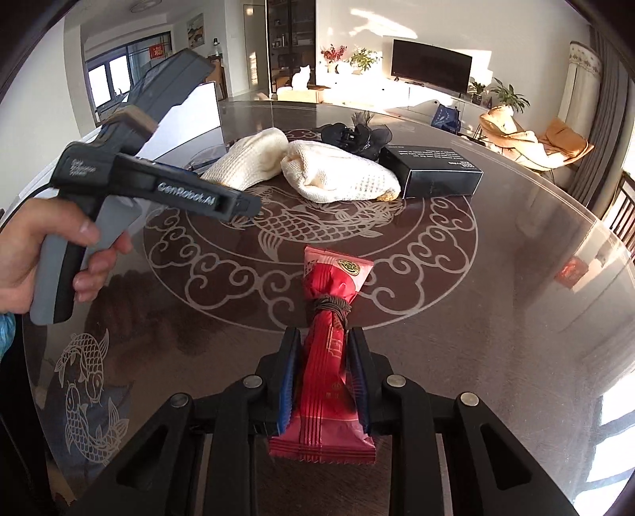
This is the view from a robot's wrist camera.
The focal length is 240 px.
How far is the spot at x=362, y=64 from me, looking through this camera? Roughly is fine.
2.10m.
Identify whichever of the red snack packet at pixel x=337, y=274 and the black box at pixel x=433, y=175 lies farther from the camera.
The black box.
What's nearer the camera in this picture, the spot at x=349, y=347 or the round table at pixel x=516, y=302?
The spot at x=349, y=347.
